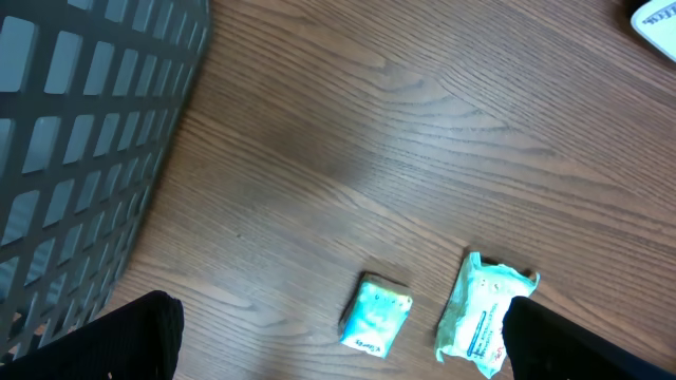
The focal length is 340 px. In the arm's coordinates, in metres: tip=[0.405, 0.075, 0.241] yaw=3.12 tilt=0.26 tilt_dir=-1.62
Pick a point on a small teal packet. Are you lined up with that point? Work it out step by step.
Small teal packet: at (378, 309)
Going straight down, the gripper lands at: (337, 175)
Gap right in the picture ~ 0.042 m
Gap up in the picture ~ -0.129 m
Picture right, in the arm's axes = (cos(yaw), sin(yaw)) = (cos(3.12), sin(3.12)) = (-1.000, 0.022)
Picture up, in the arm's axes = (-sin(yaw), cos(yaw)) = (-0.022, -1.000)
Move = gap right * picture right + gap up * picture up = 0.042 * (-1.000, 0.022) + (-0.129) * (-0.022, -1.000) = (-0.039, 0.130) m
New position = tip + move = (0.405, 0.075) + (-0.039, 0.130) = (0.366, 0.205) m
Length of the move = sqrt((-0.039)**2 + 0.130**2) = 0.136 m
Lined up (within 0.02 m)? 0.136 >= 0.02, so no
